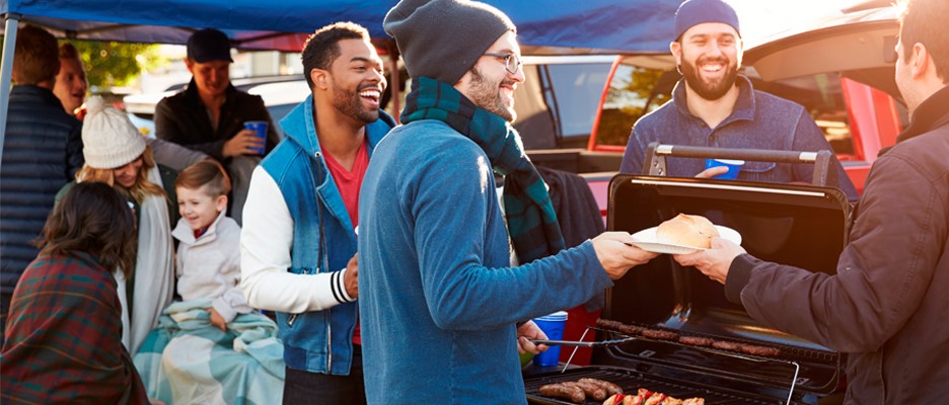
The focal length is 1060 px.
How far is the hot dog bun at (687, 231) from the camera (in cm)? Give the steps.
Edges: (658, 225), (718, 236)
True size ≈ 15.6 cm
Apparent size = √((718 − 658)² + (236 − 225)²) = 61 px
Depth = focal length × true size / apparent size = 1060 × 15.6 / 61 = 271.1 cm
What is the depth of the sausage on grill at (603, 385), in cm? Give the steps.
Edges: (584, 378), (620, 393)
True size ≈ 11.8 cm
Apparent size = √((620 − 584)² + (393 − 378)²) = 39 px
Depth = focal length × true size / apparent size = 1060 × 11.8 / 39 = 320.7 cm
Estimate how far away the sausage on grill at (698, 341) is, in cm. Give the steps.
Edges: (678, 339), (713, 343)
True size ≈ 10.4 cm
Apparent size = √((713 − 678)² + (343 − 339)²) = 35 px
Depth = focal length × true size / apparent size = 1060 × 10.4 / 35 = 315.0 cm
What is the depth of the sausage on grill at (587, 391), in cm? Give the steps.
Edges: (564, 382), (606, 398)
True size ≈ 13.3 cm
Apparent size = √((606 − 564)² + (398 − 382)²) = 45 px
Depth = focal length × true size / apparent size = 1060 × 13.3 / 45 = 313.3 cm
